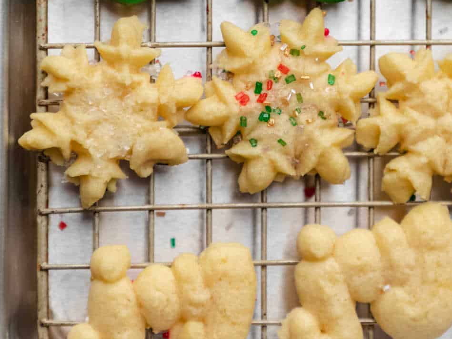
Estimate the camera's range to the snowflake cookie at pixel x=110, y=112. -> 28.1 cm
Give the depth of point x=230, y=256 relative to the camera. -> 28.3 cm
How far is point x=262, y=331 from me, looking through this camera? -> 29.0 cm
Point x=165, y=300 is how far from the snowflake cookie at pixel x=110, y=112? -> 4.7 cm
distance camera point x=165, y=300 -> 28.0 cm
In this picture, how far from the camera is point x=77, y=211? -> 28.9 cm
